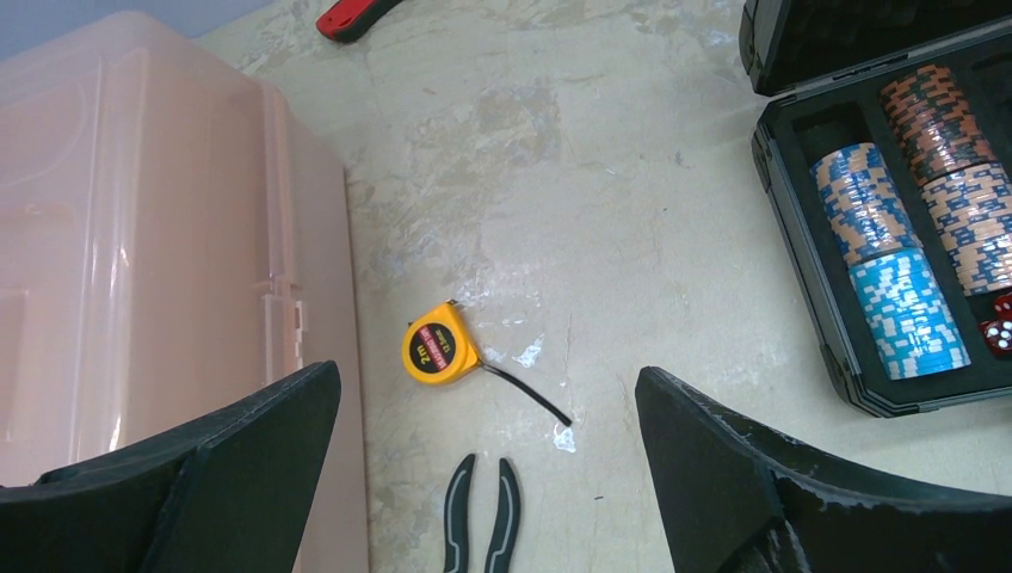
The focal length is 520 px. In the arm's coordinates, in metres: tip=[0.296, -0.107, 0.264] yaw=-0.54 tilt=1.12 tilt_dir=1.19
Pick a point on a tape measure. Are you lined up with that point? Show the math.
Tape measure: pixel (440, 355)
Going straight down, the gripper lands at: (602, 405)
Gap right in the image ≈ -0.121 m
Gap up in the image ≈ 0.038 m
Image right, in the arm's axes = (cos(yaw), sin(yaw)) = (cos(-0.54), sin(-0.54)) = (0.858, -0.514)
Image up, in the arm's axes = (-sin(yaw), cos(yaw)) = (0.514, 0.858)
Move = gap right × image right + gap up × image up = -0.121 × (0.858, -0.514) + 0.038 × (0.514, 0.858) = (-0.084, 0.095) m
Goal = tip + move = (0.296, -0.107) + (-0.084, 0.095) = (0.212, -0.012) m
Length of the move = √((-0.084)² + 0.095²) = 0.127 m
Lined up (within 0.02 m)? 0.127 ≥ 0.02, so no
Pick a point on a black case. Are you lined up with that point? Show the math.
Black case: pixel (827, 48)
Going straight down, the gripper lands at: (602, 405)
Gap right in the image ≈ 0.163 m
Gap up in the image ≈ 0.222 m
Image right, in the arm's axes = (cos(yaw), sin(yaw)) = (cos(-0.54), sin(-0.54)) = (0.858, -0.514)
Image up, in the arm's axes = (-sin(yaw), cos(yaw)) = (0.514, 0.858)
Move = gap right × image right + gap up × image up = 0.163 × (0.858, -0.514) + 0.222 × (0.514, 0.858) = (0.254, 0.107) m
Goal = tip + move = (0.296, -0.107) + (0.254, 0.107) = (0.550, 0.000) m
Length of the move = √(0.254² + 0.107²) = 0.276 m
Lined up (within 0.02 m)? 0.276 ≥ 0.02, so no
